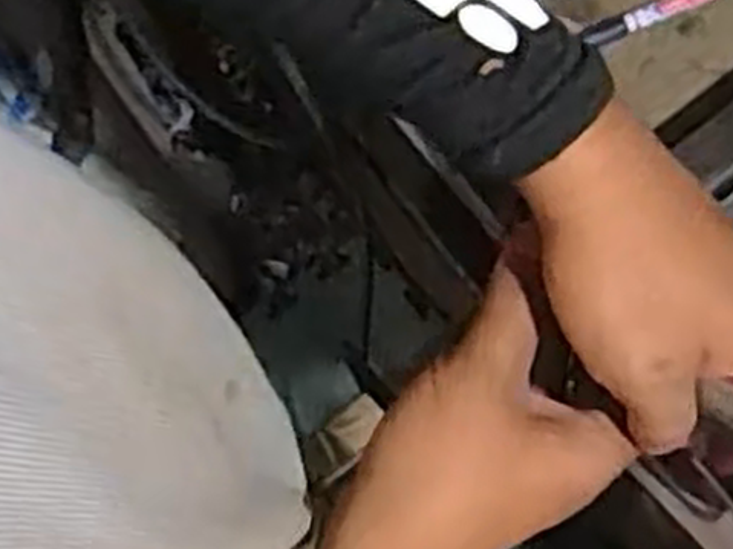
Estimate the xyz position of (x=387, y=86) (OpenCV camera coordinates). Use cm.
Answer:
(0.8, -5.9, 40.0)

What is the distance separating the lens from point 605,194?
395 millimetres

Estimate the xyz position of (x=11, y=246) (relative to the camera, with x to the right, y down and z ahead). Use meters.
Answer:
(-0.078, -0.005, 0.305)

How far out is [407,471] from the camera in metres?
0.405

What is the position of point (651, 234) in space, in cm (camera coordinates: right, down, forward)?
(9.3, -1.4, 39.2)

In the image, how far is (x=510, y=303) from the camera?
42.9 cm

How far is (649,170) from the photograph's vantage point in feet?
1.308

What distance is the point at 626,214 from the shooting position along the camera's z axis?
1.293 feet

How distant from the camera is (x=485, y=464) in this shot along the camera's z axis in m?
0.409

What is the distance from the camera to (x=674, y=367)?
0.389m

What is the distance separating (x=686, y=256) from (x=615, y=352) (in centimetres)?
3.9

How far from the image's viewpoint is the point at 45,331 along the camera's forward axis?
1.007ft

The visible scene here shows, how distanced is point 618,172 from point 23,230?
0.183 m

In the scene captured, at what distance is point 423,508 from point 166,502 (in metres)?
0.097

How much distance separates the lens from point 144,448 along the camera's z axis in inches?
13.26
